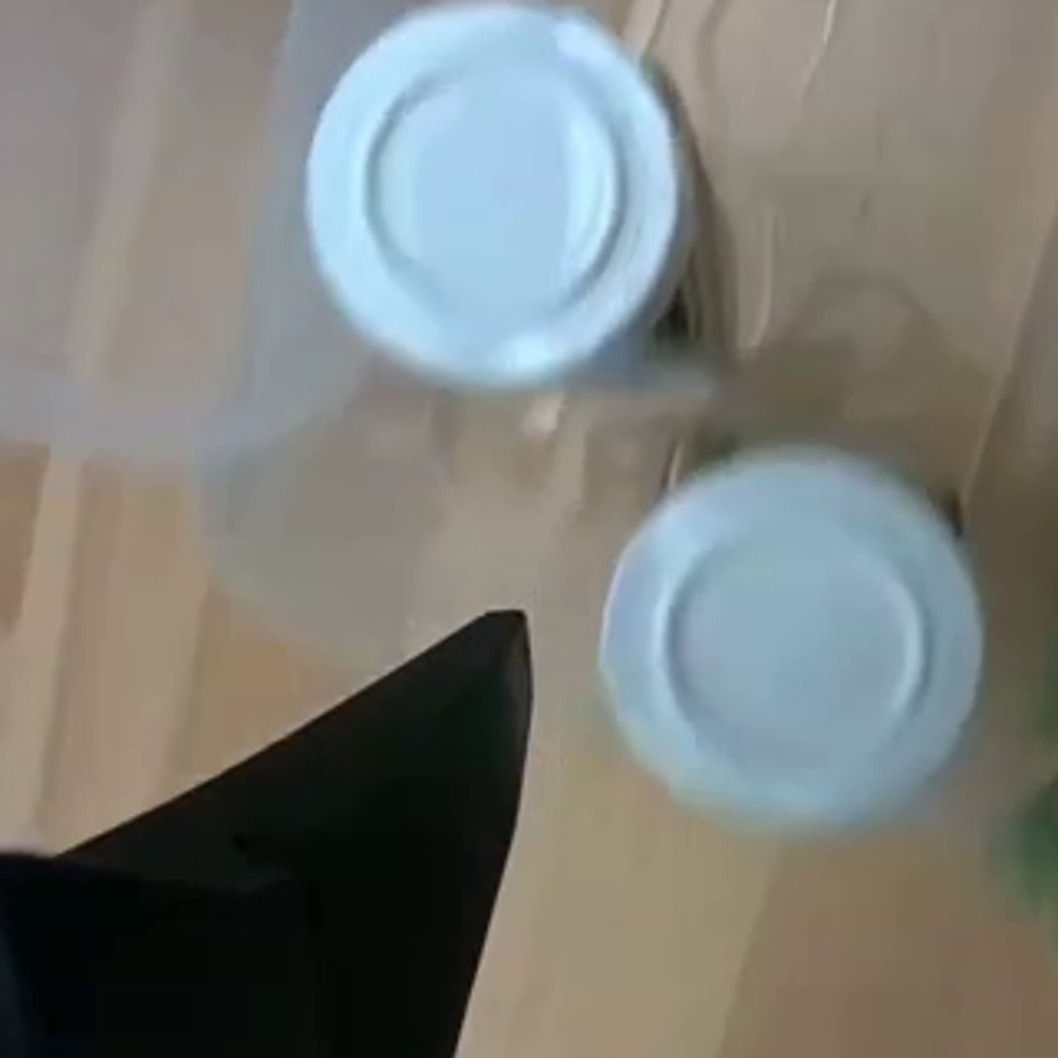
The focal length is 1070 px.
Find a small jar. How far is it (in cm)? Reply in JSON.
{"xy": [505, 209], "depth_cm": 12.4}
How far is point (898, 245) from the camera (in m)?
0.230
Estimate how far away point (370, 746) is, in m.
0.074
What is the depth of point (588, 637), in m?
0.242
